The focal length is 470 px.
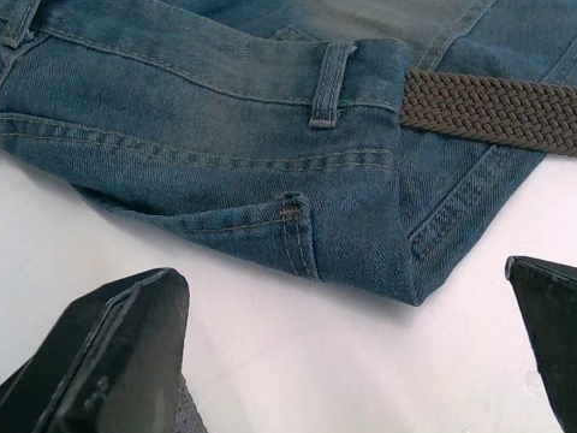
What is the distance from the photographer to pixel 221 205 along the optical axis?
0.18 metres

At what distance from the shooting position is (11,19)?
22.3 cm

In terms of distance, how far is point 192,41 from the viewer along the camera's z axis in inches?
9.19

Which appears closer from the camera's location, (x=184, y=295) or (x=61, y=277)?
(x=184, y=295)

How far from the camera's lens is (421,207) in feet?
0.57

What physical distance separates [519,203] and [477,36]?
0.329ft

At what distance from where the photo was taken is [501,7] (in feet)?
0.81

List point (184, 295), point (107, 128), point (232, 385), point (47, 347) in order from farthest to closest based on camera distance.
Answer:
point (107, 128) > point (232, 385) > point (184, 295) > point (47, 347)

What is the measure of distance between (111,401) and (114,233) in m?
0.14

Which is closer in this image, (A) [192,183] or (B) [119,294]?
(B) [119,294]

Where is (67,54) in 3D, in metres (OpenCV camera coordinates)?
(-0.100, -0.073, 0.221)

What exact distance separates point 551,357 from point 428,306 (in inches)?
3.09

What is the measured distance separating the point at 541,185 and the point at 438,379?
0.09m

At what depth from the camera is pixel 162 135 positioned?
20.4 cm

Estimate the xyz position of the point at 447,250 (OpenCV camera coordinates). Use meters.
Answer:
(0.057, 0.012, 0.165)

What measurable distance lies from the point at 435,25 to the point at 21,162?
0.21 meters

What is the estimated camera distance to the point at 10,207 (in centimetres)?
20.0

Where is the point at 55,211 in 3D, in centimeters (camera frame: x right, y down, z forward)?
(-9.5, -0.2, 19.7)

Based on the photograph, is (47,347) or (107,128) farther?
(107,128)

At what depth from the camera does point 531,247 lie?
6.66 inches

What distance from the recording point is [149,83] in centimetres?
22.1

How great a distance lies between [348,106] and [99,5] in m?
0.13

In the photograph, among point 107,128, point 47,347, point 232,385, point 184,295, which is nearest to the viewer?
point 47,347
